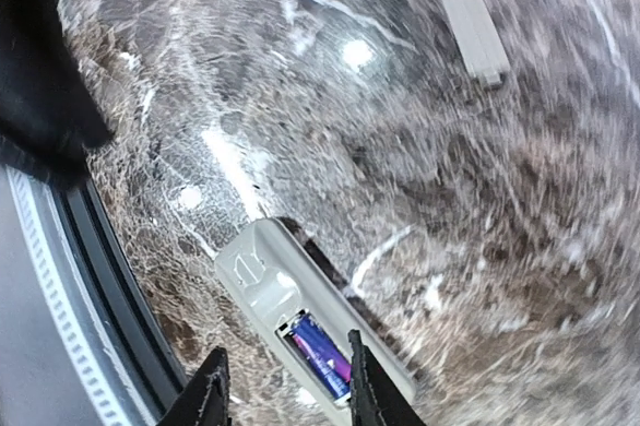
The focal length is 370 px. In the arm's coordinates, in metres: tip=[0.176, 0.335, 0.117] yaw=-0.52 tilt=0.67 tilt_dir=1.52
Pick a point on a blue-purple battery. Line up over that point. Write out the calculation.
Blue-purple battery: pixel (331, 366)
Where the gripper would land: (356, 295)
Gap right in the image: about -0.009 m
Gap up in the image: about -0.034 m
Image right, in the arm's axes = (cos(yaw), sin(yaw)) = (cos(-0.52), sin(-0.52)) = (0.868, -0.497)
Image up, in the arm's axes = (-sin(yaw), cos(yaw)) = (0.497, 0.868)
Move = gap right * image right + gap up * image up = -0.009 * (0.868, -0.497) + (-0.034) * (0.497, 0.868) = (-0.025, -0.025) m
Target = tip + move = (0.176, 0.335) + (-0.025, -0.025) = (0.151, 0.310) m
Distance to move = sqrt((-0.025)^2 + (-0.025)^2) = 0.035 m
Lined up before the move (within 0.02 m)? 0.035 >= 0.02, so no
